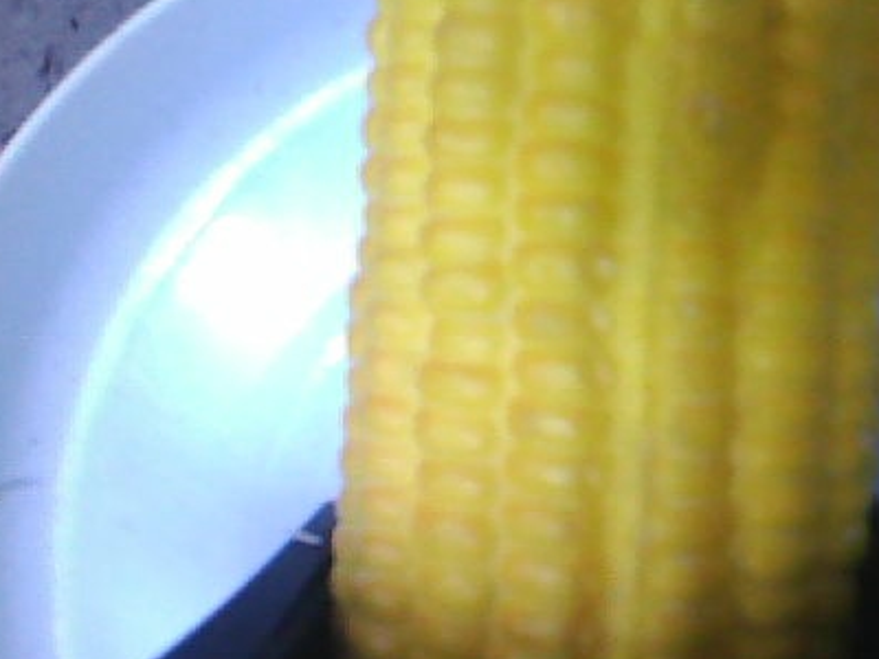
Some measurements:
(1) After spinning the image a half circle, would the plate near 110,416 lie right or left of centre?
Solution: Right
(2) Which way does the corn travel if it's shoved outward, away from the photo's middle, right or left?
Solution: Right
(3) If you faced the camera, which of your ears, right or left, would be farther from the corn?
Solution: Right
